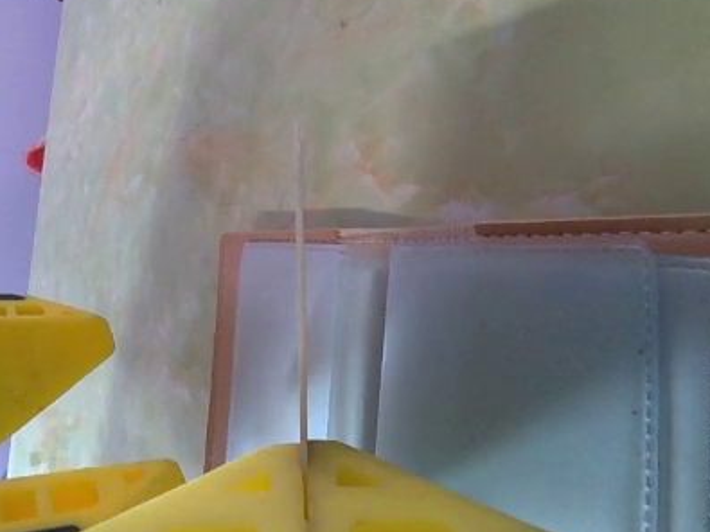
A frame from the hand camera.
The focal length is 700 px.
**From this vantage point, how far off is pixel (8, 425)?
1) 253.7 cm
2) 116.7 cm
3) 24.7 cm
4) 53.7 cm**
3

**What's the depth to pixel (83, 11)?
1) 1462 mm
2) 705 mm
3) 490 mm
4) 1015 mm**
3

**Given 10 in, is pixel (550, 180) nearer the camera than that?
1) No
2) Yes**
2

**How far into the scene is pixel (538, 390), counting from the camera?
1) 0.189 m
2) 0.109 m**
2

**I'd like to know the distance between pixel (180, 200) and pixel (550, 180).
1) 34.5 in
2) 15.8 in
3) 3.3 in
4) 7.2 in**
4

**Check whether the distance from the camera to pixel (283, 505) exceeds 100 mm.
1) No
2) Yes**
1

